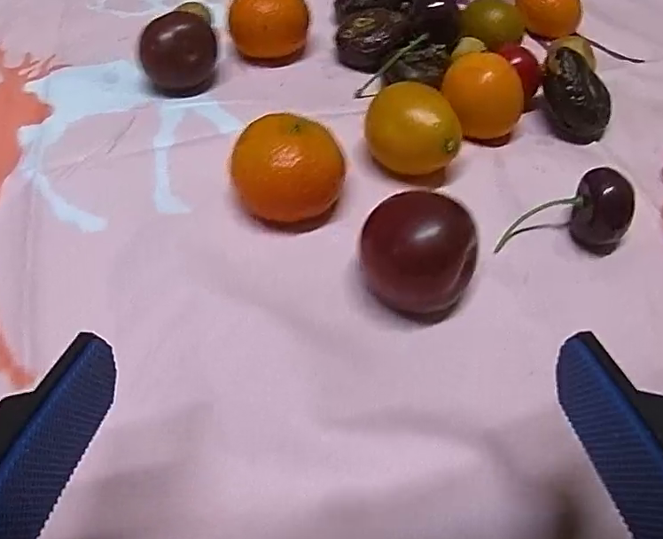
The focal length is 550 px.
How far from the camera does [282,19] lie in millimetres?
253

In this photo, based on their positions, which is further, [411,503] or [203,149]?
[203,149]

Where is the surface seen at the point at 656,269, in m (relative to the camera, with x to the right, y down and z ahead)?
(0.127, 0.004, 0.187)

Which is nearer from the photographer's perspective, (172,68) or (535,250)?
(535,250)

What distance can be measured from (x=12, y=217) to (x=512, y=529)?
0.684ft

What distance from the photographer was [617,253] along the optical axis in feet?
0.63

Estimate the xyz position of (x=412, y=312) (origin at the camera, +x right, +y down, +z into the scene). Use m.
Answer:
(0.027, 0.014, 0.178)

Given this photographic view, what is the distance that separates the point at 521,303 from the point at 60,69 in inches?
10.34

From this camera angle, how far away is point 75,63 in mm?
267

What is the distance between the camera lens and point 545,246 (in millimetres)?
196

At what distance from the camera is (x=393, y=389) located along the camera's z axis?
15.9 centimetres

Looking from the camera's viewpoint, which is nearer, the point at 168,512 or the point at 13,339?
the point at 168,512

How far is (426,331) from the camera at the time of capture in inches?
6.85

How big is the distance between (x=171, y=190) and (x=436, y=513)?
15.4 cm

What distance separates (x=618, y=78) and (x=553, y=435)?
0.23m

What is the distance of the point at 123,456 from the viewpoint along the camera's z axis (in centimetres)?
14.2

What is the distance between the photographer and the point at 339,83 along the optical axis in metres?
0.26

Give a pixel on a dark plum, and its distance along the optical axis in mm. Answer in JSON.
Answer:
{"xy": [417, 253], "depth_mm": 157}
